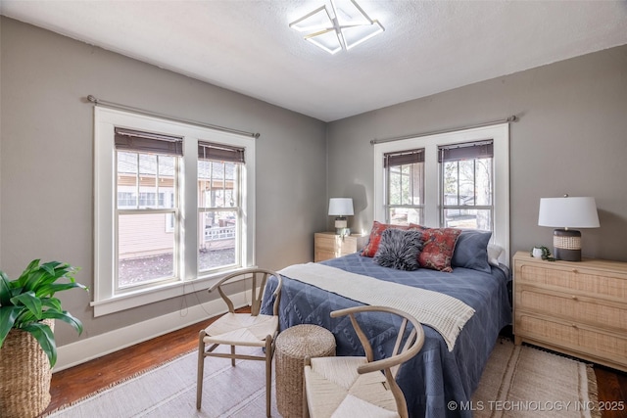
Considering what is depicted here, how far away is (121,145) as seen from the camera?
251cm

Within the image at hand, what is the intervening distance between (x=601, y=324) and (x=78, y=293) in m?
4.20

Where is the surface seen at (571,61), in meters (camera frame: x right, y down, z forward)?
(2.41, -1.38, 2.58)

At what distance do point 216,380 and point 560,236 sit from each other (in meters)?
3.06

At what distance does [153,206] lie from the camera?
2.76 m

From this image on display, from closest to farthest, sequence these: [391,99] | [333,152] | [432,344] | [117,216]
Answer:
[432,344] → [117,216] → [391,99] → [333,152]

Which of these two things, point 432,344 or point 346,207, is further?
point 346,207

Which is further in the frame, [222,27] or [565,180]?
[565,180]

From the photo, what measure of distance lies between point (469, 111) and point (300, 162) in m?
2.26

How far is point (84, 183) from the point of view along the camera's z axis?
2324 millimetres

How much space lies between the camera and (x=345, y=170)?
435 cm

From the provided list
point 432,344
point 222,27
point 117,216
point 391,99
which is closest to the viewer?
point 432,344

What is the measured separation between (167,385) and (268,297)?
924 millimetres

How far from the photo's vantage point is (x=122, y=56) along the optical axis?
251cm

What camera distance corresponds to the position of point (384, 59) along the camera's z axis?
2.55m

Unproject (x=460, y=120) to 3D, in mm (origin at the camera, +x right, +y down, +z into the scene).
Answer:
(1723, -1030, 3219)

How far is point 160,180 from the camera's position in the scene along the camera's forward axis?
2.81m

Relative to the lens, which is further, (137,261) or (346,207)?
(346,207)

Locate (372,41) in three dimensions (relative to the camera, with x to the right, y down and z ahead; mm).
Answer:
(489, -1381, 2271)

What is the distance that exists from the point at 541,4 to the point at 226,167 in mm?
3131

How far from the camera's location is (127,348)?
249 centimetres

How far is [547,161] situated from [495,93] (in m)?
0.89

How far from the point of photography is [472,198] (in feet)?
10.5
